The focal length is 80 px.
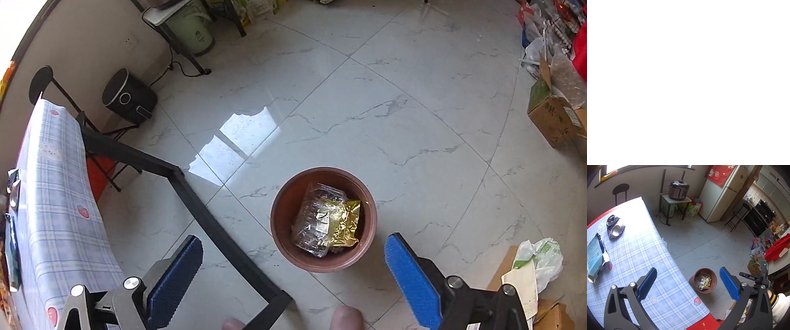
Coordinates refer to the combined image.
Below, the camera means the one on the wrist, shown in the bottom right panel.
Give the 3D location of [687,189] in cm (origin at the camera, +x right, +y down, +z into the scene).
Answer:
(-1.7, -75.6, 82.9)

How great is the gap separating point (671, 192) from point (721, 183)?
812mm

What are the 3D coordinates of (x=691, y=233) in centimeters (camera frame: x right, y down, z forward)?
(4.2, -20.5, 127.4)

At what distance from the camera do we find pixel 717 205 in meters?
1.146

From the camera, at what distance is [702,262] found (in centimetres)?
106.5

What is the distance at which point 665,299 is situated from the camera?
16.1 centimetres

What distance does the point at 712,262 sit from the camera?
111.4 cm

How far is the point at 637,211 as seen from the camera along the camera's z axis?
28.0 cm

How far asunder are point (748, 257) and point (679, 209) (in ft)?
6.135

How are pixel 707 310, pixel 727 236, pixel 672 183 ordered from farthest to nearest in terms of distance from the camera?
pixel 727 236
pixel 672 183
pixel 707 310

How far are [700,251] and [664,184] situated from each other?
121.5 cm

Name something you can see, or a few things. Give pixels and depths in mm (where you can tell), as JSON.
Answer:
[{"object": "crushed metal can", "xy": [614, 227]}, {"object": "table", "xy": [640, 243], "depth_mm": 215}, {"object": "flattened pale-blue cardboard carton", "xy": [594, 256]}]

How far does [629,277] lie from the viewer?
0.519ft

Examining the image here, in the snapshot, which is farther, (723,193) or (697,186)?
(697,186)

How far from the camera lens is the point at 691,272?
95.8 centimetres

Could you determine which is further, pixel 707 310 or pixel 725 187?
pixel 725 187

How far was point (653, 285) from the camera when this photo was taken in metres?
0.171

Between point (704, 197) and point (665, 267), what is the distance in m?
1.533
